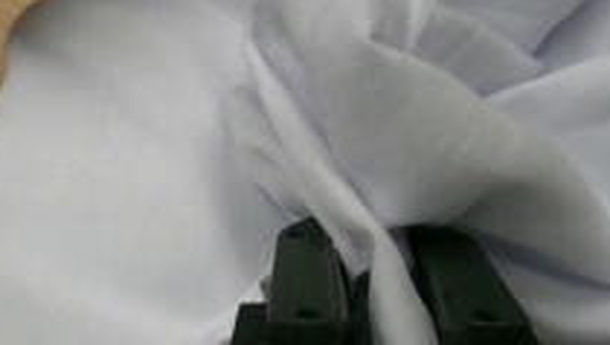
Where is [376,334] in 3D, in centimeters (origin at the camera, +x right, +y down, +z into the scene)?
(0.9, 2.1, 8.1)

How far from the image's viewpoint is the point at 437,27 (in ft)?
0.458

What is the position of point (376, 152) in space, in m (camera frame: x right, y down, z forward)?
(0.011, -0.003, 0.095)

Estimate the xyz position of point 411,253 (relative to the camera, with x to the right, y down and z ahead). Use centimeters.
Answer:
(1.6, 1.2, 9.5)

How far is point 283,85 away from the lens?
11.2 cm

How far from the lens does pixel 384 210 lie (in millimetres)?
96

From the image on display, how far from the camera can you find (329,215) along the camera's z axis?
96 millimetres

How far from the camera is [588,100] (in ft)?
0.426

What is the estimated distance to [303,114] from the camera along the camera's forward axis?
4.19 inches

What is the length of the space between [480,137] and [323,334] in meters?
0.038

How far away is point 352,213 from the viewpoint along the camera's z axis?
0.307ft

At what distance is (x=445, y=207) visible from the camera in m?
0.096

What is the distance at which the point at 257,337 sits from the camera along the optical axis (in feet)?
0.263

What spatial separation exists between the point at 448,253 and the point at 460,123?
1.9 cm
